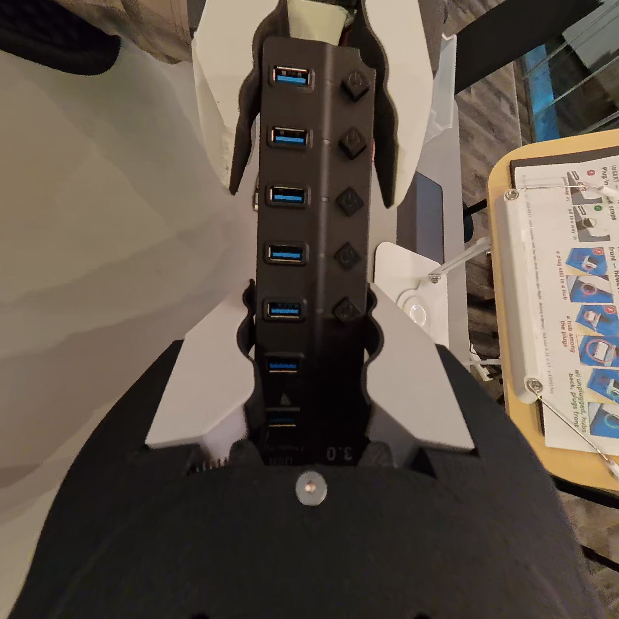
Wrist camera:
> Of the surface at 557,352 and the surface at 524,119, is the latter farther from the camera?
yes
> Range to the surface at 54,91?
Roughly 254 mm.
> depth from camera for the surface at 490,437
Around 62 mm.
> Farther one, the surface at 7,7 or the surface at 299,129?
It's the surface at 7,7.
